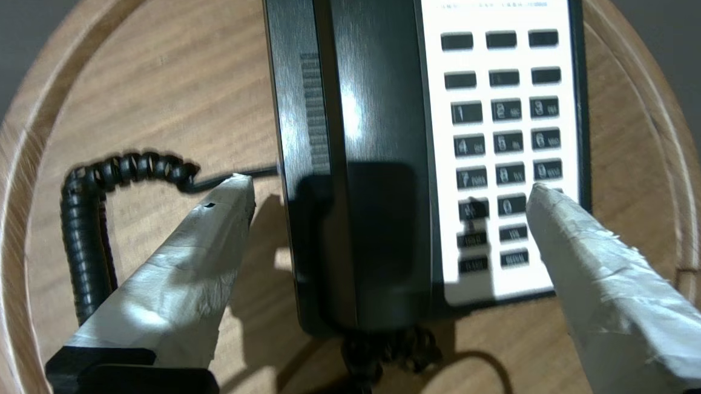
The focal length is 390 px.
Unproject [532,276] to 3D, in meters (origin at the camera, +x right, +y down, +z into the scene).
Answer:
(0.090, 0.040, 0.192)

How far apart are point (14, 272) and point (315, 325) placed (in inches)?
5.68

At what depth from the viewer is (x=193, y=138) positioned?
205 mm

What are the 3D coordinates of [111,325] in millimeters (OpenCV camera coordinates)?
(-47, 26, 77)

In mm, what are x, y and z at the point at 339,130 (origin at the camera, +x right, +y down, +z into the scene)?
(-4, -24, 143)

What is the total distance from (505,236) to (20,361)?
0.236 m

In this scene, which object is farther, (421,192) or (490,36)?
(490,36)

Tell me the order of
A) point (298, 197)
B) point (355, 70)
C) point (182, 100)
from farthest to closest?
1. point (182, 100)
2. point (298, 197)
3. point (355, 70)

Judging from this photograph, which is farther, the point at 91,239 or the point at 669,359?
the point at 91,239

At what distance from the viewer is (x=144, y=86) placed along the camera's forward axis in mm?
203

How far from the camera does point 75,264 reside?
0.589 ft

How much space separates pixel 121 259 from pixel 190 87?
0.308ft

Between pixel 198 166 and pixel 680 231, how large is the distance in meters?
0.292

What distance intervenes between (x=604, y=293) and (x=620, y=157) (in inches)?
7.54

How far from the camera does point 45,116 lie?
0.191m

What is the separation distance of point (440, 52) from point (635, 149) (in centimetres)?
15.6

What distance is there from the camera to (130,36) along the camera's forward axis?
0.203 meters

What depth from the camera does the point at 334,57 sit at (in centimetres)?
13.9

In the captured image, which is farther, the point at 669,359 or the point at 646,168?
the point at 646,168

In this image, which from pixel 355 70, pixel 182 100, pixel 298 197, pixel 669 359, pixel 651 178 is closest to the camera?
pixel 669 359

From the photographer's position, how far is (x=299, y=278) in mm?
172

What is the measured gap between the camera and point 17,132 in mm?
186

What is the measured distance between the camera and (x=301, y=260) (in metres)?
0.171
